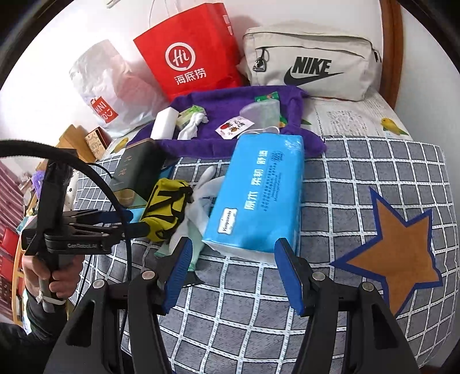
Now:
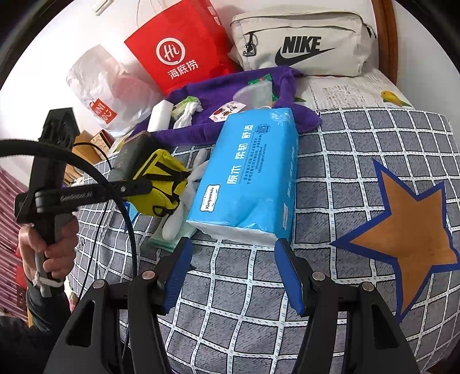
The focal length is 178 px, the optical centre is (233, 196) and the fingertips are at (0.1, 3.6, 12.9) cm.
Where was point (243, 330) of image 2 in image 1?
[252, 339]
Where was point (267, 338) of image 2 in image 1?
[274, 345]
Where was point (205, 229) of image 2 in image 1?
[219, 248]
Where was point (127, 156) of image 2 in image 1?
[131, 164]
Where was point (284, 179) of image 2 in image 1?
[295, 206]
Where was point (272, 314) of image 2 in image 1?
[279, 324]
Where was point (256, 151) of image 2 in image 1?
[271, 179]
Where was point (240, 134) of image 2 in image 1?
[255, 159]
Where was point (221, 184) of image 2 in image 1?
[238, 208]
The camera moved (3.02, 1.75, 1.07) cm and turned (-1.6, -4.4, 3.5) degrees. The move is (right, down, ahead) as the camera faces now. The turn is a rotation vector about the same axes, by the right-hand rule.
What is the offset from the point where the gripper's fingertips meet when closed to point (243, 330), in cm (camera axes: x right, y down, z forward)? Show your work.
In image 1: (252, 339)
Lens distortion: too large to triangulate
Depth by eye ≈ 13.2 cm
Right of the camera ≈ 0.9 cm
Down from the camera ≈ 12.7 cm
From the fingertips = (right, down, depth) - fingertips = (0.9, 12.7, 13.2) - (0.1, 3.6, 12.9) = (0.8, 9.1, 0.3) cm
Between the fingers? no
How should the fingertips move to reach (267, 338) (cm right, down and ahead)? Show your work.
In image 1: (274, 345)
Lens distortion: too large to triangulate
Depth by eye ≈ 11.9 cm
Right of the camera ≈ 3.0 cm
Down from the camera ≈ 12.8 cm
From the fingertips = (right, down, depth) - fingertips = (3.0, 12.8, 11.9) - (0.1, 3.6, 12.9) = (2.9, 9.2, -1.0) cm
Between the fingers? no
